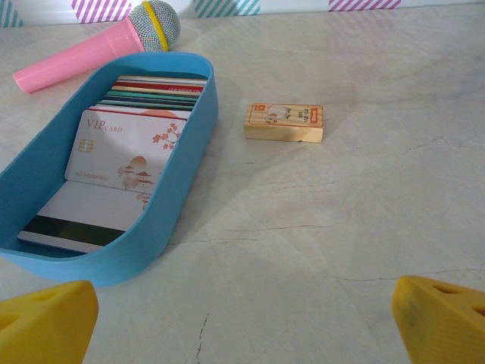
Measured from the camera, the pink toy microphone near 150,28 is 31.1 centimetres away.
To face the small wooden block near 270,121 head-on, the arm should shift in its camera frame up.
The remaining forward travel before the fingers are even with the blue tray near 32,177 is 10.7 centimetres.
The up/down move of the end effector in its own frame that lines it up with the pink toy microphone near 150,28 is 8.1 centimetres up.
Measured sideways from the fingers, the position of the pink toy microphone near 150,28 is 9.6 centimetres left.
